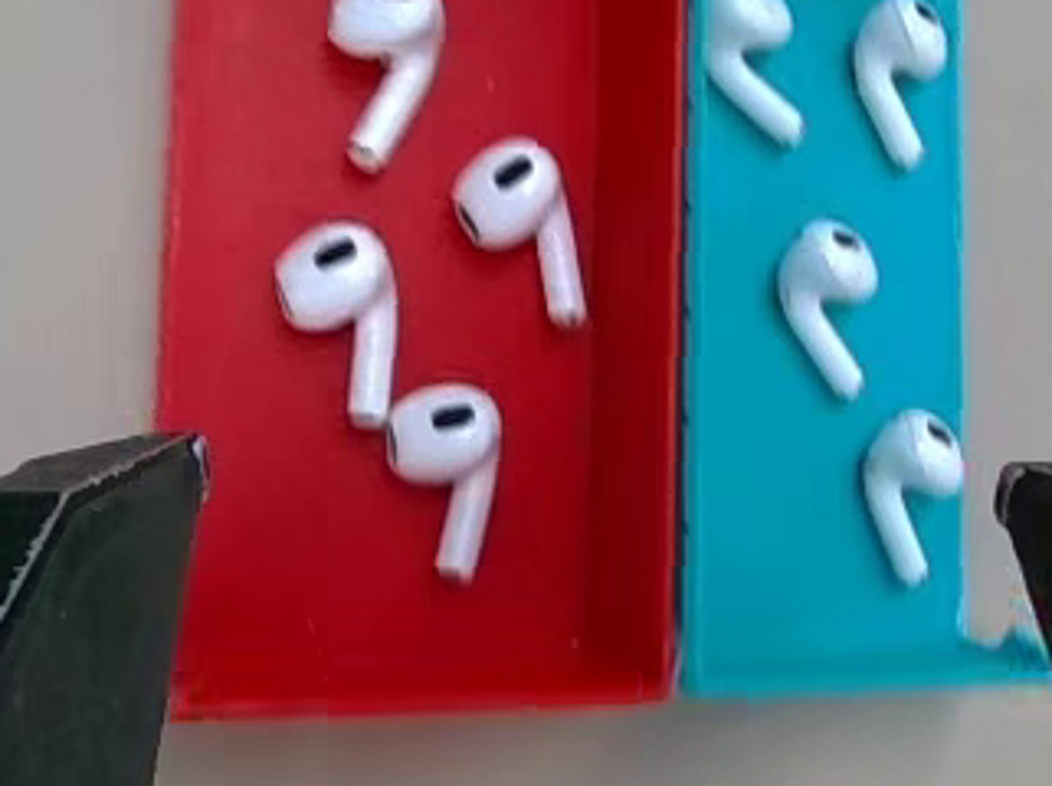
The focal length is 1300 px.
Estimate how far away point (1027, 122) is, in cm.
25.5
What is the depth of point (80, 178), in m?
0.199
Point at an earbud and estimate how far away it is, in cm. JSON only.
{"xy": [512, 194], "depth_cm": 20.5}
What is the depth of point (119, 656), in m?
0.082
